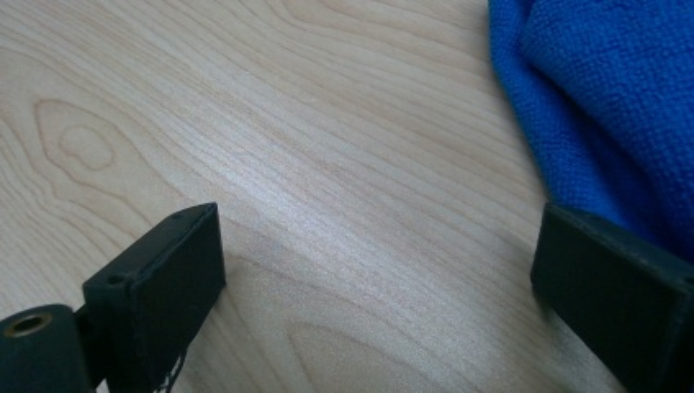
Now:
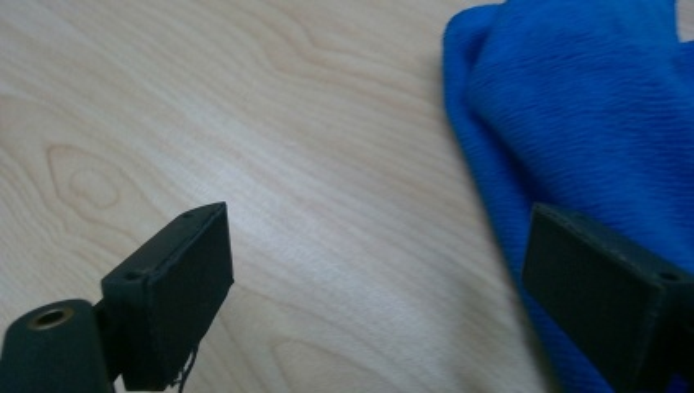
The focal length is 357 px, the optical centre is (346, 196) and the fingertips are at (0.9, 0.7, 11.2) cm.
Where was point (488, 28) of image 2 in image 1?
out of view
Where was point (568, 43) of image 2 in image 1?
out of view
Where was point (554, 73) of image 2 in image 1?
[644, 4]
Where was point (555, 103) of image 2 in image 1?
[647, 42]
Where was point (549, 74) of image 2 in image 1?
[637, 6]
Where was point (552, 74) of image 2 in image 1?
[642, 6]
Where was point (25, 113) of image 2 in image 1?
[12, 65]
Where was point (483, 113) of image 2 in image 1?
[543, 61]
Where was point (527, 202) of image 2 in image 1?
[595, 168]
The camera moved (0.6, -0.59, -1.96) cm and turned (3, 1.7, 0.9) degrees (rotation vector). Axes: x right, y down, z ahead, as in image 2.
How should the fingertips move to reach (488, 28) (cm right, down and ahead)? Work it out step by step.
Match in image 1: out of view, so can't triangulate
Estimated depth ~ 15.5 cm
Right of the camera = (x - centre x) * depth / focal length = (488 - 346) * 15.5 / 357 = 6.2 cm
Down from the camera = (y - centre y) * depth / focal length = (28 - 196) * 15.5 / 357 = -7.3 cm
Offset = (right, down, depth) - fingertips = (6.2, -7.3, 15.5) - (0.9, 0.7, 11.2) = (5.3, -8.0, 4.3) cm
Would closing now pinch that exact spot? no
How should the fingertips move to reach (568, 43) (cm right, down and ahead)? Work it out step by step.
Match in image 1: out of view, so can't triangulate
Estimated depth ~ 12.8 cm
Right of the camera = (x - centre x) * depth / focal length = (568 - 346) * 12.8 / 357 = 8.0 cm
Down from the camera = (y - centre y) * depth / focal length = (43 - 196) * 12.8 / 357 = -5.5 cm
Offset = (right, down, depth) - fingertips = (8.0, -5.5, 12.8) - (0.9, 0.7, 11.2) = (7.1, -6.2, 1.6) cm
Would closing now pinch that exact spot? no
